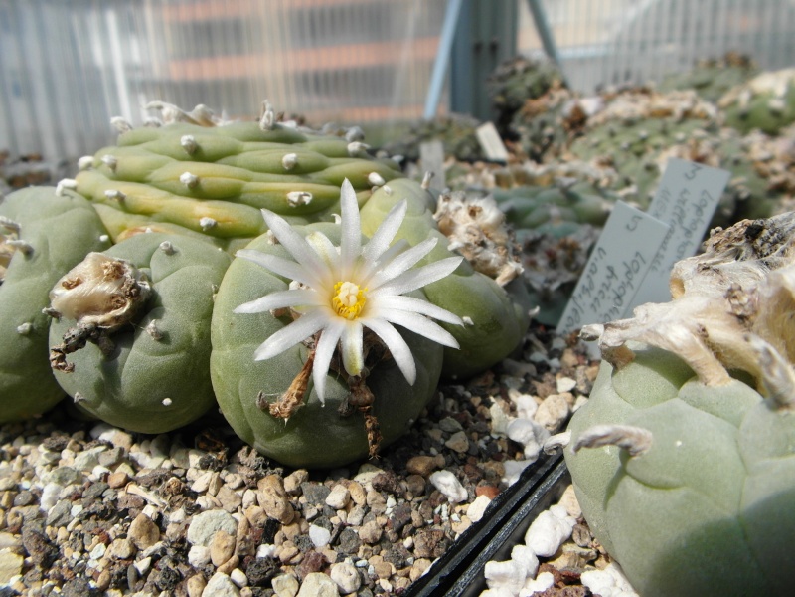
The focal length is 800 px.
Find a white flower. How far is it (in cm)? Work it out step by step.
Position in the image: (352, 291)
Endpoints: (237, 253), (459, 318)
Size in the image = sqrt((459 - 237)^2 + (318 - 253)^2) = 231 px
Physical size ≈ 3.7 cm
Distance = focal length * physical size / size in the image = 800 * 3.7 / 231 = 12.8 cm
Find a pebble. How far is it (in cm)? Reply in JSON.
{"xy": [210, 526], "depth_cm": 13.5}
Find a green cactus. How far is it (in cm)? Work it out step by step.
Position in the image: (223, 178)
Endpoints: (77, 187), (398, 169)
Size in the image = sqrt((398 - 77)^2 + (187 - 169)^2) = 322 px
Physical size ≈ 6.7 cm
Distance = focal length * physical size / size in the image = 800 * 6.7 / 322 = 16.6 cm
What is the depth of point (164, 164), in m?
0.17
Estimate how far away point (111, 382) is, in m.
0.14
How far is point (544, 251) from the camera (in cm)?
21.7
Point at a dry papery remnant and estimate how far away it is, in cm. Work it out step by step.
Position in the image: (95, 303)
Endpoints: (50, 362), (129, 263)
Size in the image = sqrt((129 - 50)^2 + (362 - 263)^2) = 127 px
Physical size ≈ 2.2 cm
Distance = focal length * physical size / size in the image = 800 * 2.2 / 127 = 13.9 cm
